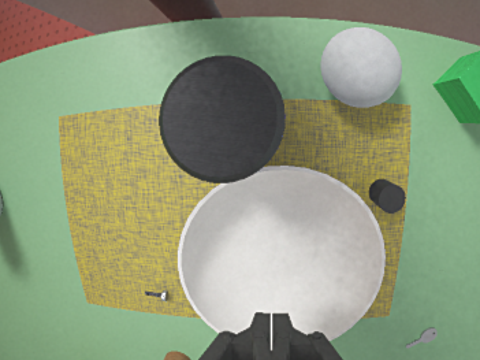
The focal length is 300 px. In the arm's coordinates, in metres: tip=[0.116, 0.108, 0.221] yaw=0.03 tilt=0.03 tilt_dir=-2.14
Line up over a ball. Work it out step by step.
Ball: pixel (361, 67)
Where the gripper would land: (275, 242)
Gap right in the picture ≈ 0.060 m
Gap up in the picture ≈ 0.149 m
Picture right, in the arm's axes = (cos(yaw), sin(yaw)) = (cos(0.03), sin(0.03)) = (1.000, 0.030)
Picture up, in the arm's axes = (-sin(yaw), cos(yaw)) = (-0.030, 1.000)
Move = gap right * picture right + gap up * picture up = 0.060 * (1.000, 0.030) + 0.149 * (-0.030, 1.000) = (0.056, 0.151) m
Target = tip + move = (0.116, 0.108) + (0.056, 0.151) = (0.172, 0.259) m
Distance to move = sqrt(0.056^2 + 0.151^2) = 0.161 m
Lined up before the move (within 0.02 m)? 0.161 >= 0.02, so no
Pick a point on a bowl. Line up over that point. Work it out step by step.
Bowl: pixel (282, 252)
Where the gripper would land: (275, 242)
Gap right in the picture ≈ 0.008 m
Gap up in the picture ≈ -0.010 m
Picture right, in the arm's axes = (cos(yaw), sin(yaw)) = (cos(0.03), sin(0.03)) = (1.000, 0.030)
Picture up, in the arm's axes = (-sin(yaw), cos(yaw)) = (-0.030, 1.000)
Move = gap right * picture right + gap up * picture up = 0.008 * (1.000, 0.030) + (-0.010) * (-0.030, 1.000) = (0.008, -0.010) m
Target = tip + move = (0.116, 0.108) + (0.008, -0.010) = (0.124, 0.098) m
Distance to move = sqrt(0.008^2 + (-0.010)^2) = 0.013 m
Lined up before the move (within 0.02 m)? 0.013 < 0.02, so yes
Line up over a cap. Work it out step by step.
Cap: pixel (387, 196)
Where the gripper would land: (275, 242)
Gap right in the picture ≈ 0.096 m
Gap up in the picture ≈ 0.051 m
Picture right, in the arm's axes = (cos(yaw), sin(yaw)) = (cos(0.03), sin(0.03)) = (1.000, 0.030)
Picture up, in the arm's axes = (-sin(yaw), cos(yaw)) = (-0.030, 1.000)
Move = gap right * picture right + gap up * picture up = 0.096 * (1.000, 0.030) + 0.051 * (-0.030, 1.000) = (0.094, 0.054) m
Target = tip + move = (0.116, 0.108) + (0.094, 0.054) = (0.210, 0.162) m
Distance to move = sqrt(0.094^2 + 0.054^2) = 0.108 m
Lined up before the move (within 0.02 m)? 0.108 >= 0.02, so no
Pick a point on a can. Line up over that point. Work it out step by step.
Can: pixel (222, 119)
Where the gripper would land: (275, 242)
Gap right in the picture ≈ -0.025 m
Gap up in the picture ≈ 0.109 m
Picture right, in the arm's axes = (cos(yaw), sin(yaw)) = (cos(0.03), sin(0.03)) = (1.000, 0.030)
Picture up, in the arm's axes = (-sin(yaw), cos(yaw)) = (-0.030, 1.000)
Move = gap right * picture right + gap up * picture up = -0.025 * (1.000, 0.030) + 0.109 * (-0.030, 1.000) = (-0.028, 0.108) m
Target = tip + move = (0.116, 0.108) + (-0.028, 0.108) = (0.088, 0.216) m
Distance to move = sqrt((-0.028)^2 + 0.108^2) = 0.112 m
Lined up before the move (within 0.02 m)? 0.112 >= 0.02, so no
